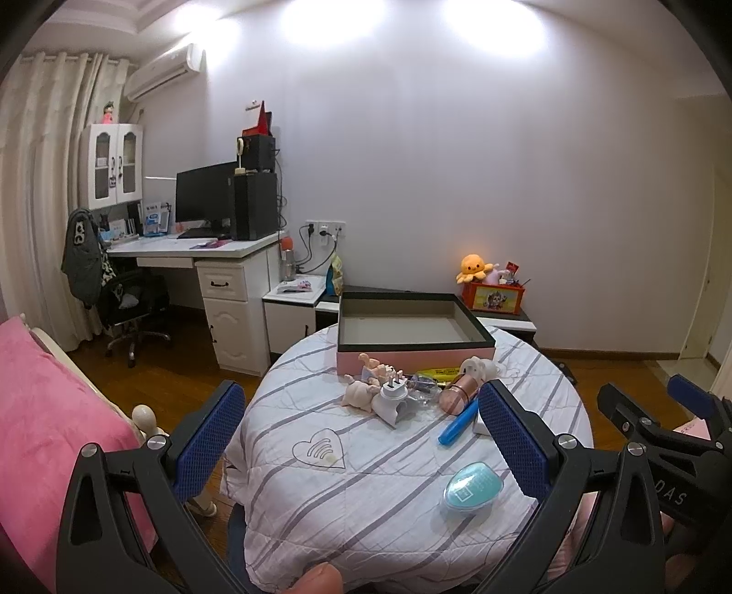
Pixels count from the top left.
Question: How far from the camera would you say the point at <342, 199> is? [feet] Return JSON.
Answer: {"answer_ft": 5.1}

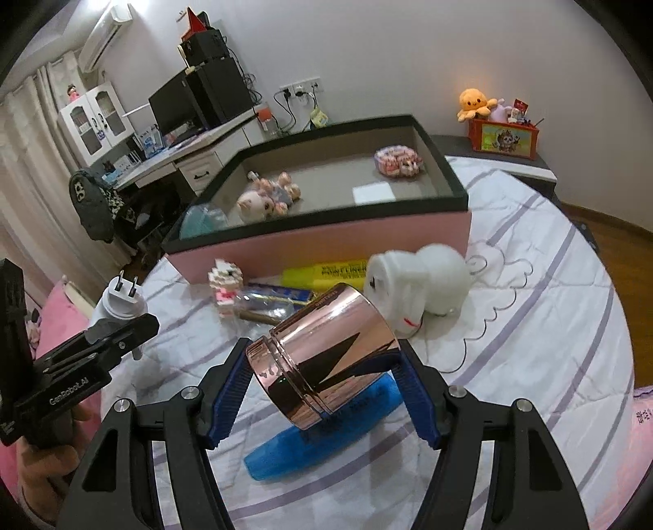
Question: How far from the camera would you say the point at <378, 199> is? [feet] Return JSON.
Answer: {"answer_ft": 0.7}

